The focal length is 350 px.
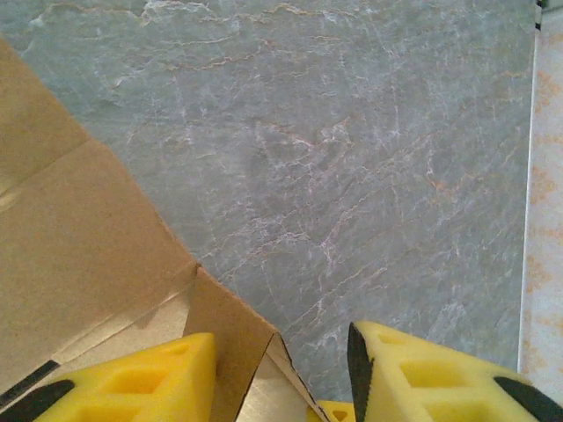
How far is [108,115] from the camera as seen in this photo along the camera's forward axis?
0.557 ft

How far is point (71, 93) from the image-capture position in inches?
6.31

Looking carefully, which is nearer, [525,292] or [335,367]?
[335,367]

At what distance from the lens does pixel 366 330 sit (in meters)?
0.085

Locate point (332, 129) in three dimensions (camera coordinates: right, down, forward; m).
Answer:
(0.040, -0.060, 0.253)

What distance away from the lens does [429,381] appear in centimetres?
7.1

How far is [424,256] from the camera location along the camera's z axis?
33.2 cm

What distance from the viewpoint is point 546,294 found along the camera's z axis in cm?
52.6

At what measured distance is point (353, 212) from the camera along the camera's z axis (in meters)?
0.272

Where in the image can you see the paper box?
(88,246)

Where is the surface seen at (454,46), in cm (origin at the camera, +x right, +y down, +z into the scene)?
(17.2, -16.1, 33.3)

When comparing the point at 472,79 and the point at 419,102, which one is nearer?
the point at 419,102

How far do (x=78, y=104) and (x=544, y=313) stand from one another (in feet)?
2.169

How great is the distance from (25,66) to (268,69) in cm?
12.8

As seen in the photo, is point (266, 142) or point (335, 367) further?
point (335, 367)

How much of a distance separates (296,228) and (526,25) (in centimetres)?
41.2

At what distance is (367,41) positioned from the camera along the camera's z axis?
0.873ft

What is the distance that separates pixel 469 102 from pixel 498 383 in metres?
0.367
